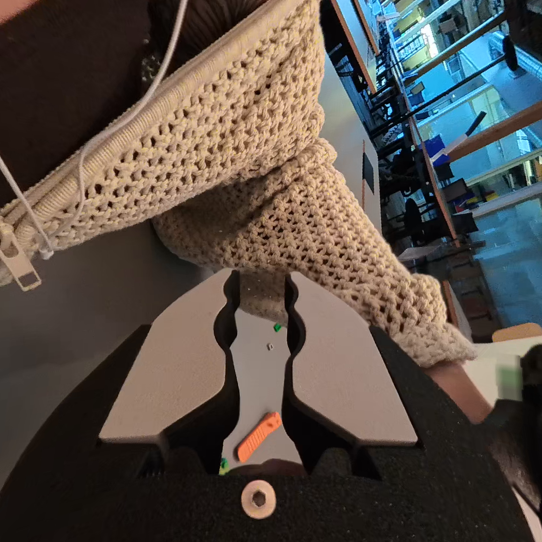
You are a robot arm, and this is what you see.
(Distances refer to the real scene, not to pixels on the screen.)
| Distance (the spot at [231, 324], the spot at [282, 105]) | 119 mm |
| the spot at [364, 377] camera distance | 75 mm |
| distance camera to the spot at [86, 281] | 231 mm |
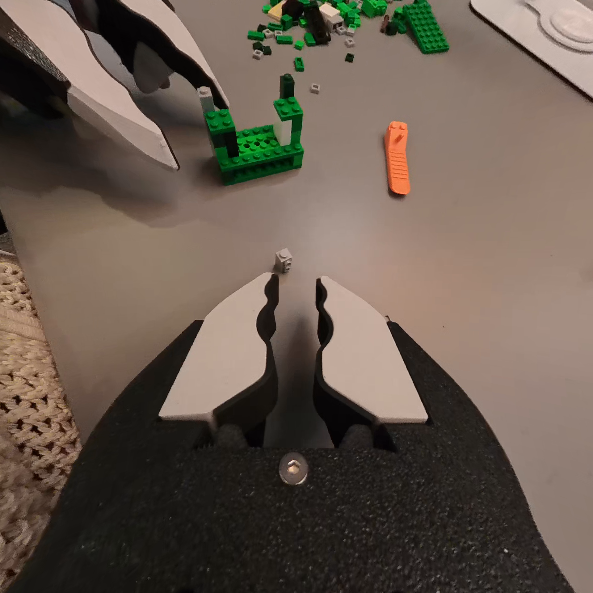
| Distance (the spot at [348, 56], the spot at [584, 449]) | 375 mm |
| the spot at [307, 80] camera distance | 242 mm |
| distance camera to the spot at [428, 89] | 255 mm |
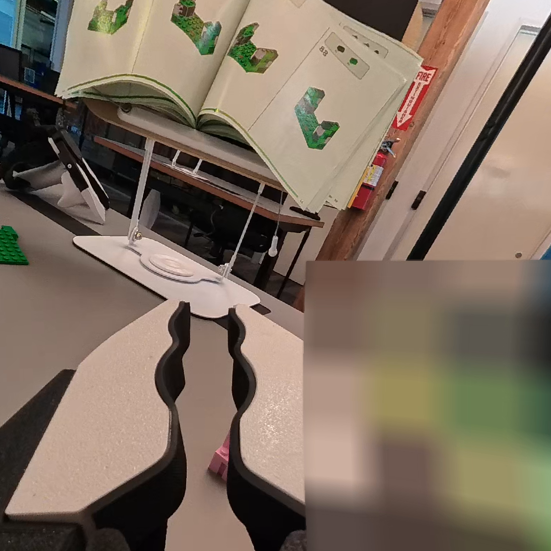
| Distance (the spot at [134, 292], the spot at [89, 528]) | 361 mm |
| the spot at [134, 292] camera distance | 389 mm |
| distance camera to the spot at [411, 215] | 3678 mm |
